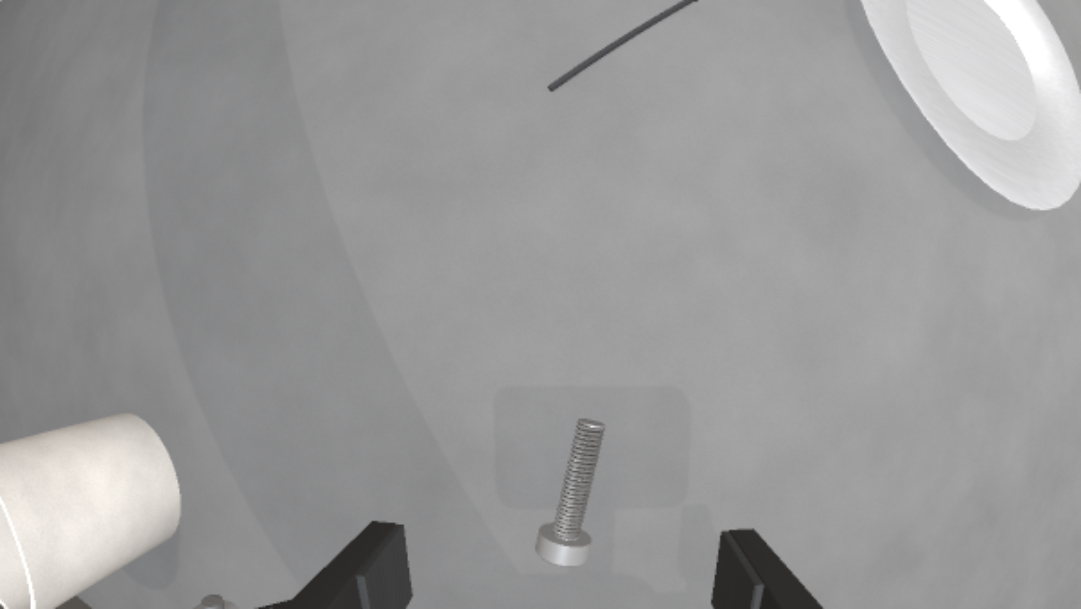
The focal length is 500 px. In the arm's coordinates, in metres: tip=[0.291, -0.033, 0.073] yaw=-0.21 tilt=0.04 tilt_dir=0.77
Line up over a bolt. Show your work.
Bolt: pixel (571, 505)
Going straight down, the gripper lands at: (562, 493)
Gap right in the picture ≈ 0.003 m
Gap up in the picture ≈ 0.001 m
Picture right, in the arm's axes = (cos(yaw), sin(yaw)) = (cos(-0.21), sin(-0.21)) = (0.978, -0.208)
Picture up, in the arm's axes = (-sin(yaw), cos(yaw)) = (0.208, 0.978)
Move = gap right · picture right + gap up · picture up = 0.003 · (0.978, -0.208) + 0.001 · (0.208, 0.978) = (0.003, 0.000) m
New position = tip + move = (0.291, -0.033) + (0.003, 0.000) = (0.294, -0.033) m
Length of the move = √(0.003² + 0.000²) = 0.003 m
Lined up before the move (within 0.02 m)? 0.003 < 0.02, so yes
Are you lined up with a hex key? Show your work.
Hex key: pixel (636, 31)
Going straight down, the gripper lands at: (562, 493)
Gap right in the picture ≈ 0.024 m
Gap up in the picture ≈ 0.176 m
Picture right, in the arm's axes = (cos(yaw), sin(yaw)) = (cos(-0.21), sin(-0.21)) = (0.978, -0.208)
Picture up, in the arm's axes = (-sin(yaw), cos(yaw)) = (0.208, 0.978)
Move = gap right · picture right + gap up · picture up = 0.024 · (0.978, -0.208) + 0.176 · (0.208, 0.978) = (0.060, 0.167) m
New position = tip + move = (0.291, -0.033) + (0.060, 0.167) = (0.351, 0.134) m
Length of the move = √(0.060² + 0.167²) = 0.177 m
Lined up (within 0.02 m)? 0.177 ≥ 0.02, so no
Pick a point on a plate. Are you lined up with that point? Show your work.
Plate: pixel (977, 63)
Going straight down, the gripper lands at: (562, 493)
Gap right in the picture ≈ 0.205 m
Gap up in the picture ≈ 0.205 m
Picture right, in the arm's axes = (cos(yaw), sin(yaw)) = (cos(-0.21), sin(-0.21)) = (0.978, -0.208)
Picture up, in the arm's axes = (-sin(yaw), cos(yaw)) = (0.208, 0.978)
Move = gap right · picture right + gap up · picture up = 0.205 · (0.978, -0.208) + 0.205 · (0.208, 0.978) = (0.243, 0.158) m
New position = tip + move = (0.291, -0.033) + (0.243, 0.158) = (0.534, 0.125) m
Length of the move = √(0.243² + 0.158²) = 0.290 m
Lined up (within 0.02 m)? 0.290 ≥ 0.02, so no
